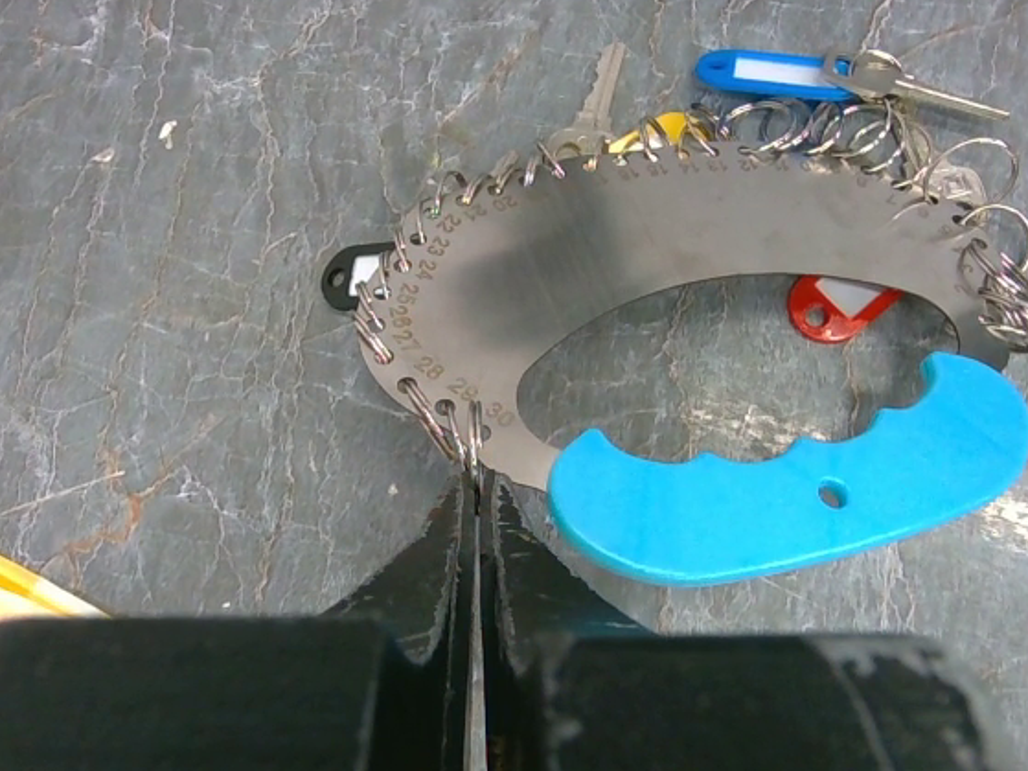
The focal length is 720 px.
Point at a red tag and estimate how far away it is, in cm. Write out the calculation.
Location: (832, 308)
Opposite edges: (787, 303), (874, 318)
Size in the image = √((874 − 787)² + (318 − 303)²) = 88 px
Actual size ≈ 2.3 cm
Depth = focal length × actual size ÷ size in the image = 720 × 2.3 ÷ 88 = 18.8 cm
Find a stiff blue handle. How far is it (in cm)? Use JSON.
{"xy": [705, 519], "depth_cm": 14.4}
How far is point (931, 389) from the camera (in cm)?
16.6
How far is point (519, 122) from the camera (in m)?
0.234
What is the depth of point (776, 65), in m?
0.213
